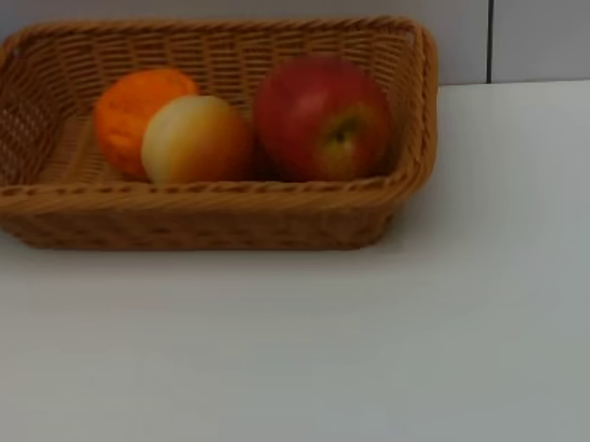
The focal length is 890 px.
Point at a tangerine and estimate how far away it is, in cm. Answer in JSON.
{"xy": [134, 109], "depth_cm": 53.9}
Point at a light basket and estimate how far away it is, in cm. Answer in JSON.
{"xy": [186, 215], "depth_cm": 51.2}
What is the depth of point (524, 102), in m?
0.65
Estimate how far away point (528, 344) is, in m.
0.49
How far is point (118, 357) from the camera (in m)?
0.50
